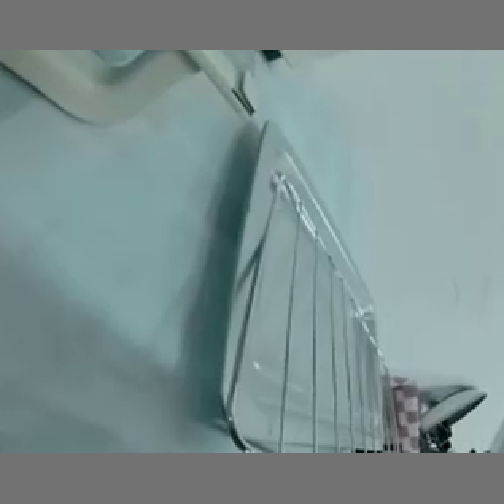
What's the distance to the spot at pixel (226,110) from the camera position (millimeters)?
approximately 219 millimetres

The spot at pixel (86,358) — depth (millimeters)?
approximately 94 millimetres

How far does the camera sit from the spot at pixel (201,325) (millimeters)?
approximately 143 millimetres

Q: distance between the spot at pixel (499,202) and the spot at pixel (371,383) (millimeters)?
approximately 609 millimetres

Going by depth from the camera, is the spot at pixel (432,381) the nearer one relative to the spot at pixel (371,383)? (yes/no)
no

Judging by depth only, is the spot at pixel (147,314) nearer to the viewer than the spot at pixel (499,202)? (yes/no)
yes

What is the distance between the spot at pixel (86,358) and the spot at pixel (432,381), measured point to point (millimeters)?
approximately 1482 millimetres

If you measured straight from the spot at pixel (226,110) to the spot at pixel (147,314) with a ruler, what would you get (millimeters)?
approximately 160 millimetres

